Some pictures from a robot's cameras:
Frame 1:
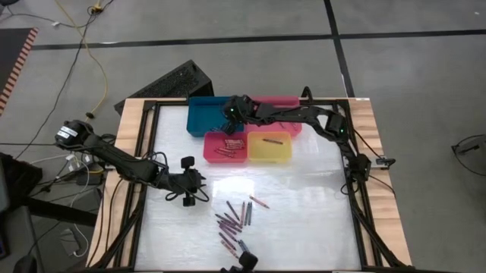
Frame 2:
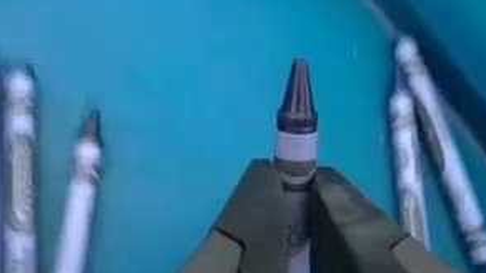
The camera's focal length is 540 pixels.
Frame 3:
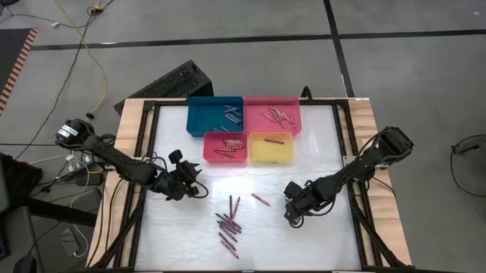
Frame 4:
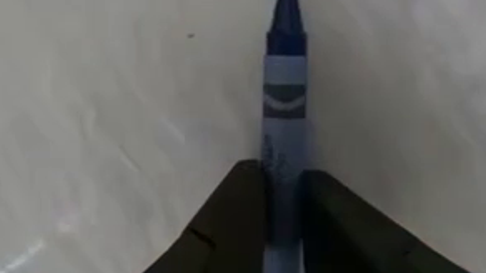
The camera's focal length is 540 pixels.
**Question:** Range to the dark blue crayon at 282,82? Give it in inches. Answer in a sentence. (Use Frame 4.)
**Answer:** The camera sees the dark blue crayon at 282,82 at a depth of 3.8 inches.

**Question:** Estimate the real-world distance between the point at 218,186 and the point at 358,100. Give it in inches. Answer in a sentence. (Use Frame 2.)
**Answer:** In the real scene, the point at 218,186 and the point at 358,100 are separated by 2.3 inches, point to point.

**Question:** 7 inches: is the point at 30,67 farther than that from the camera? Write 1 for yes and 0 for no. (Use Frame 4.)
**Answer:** 0

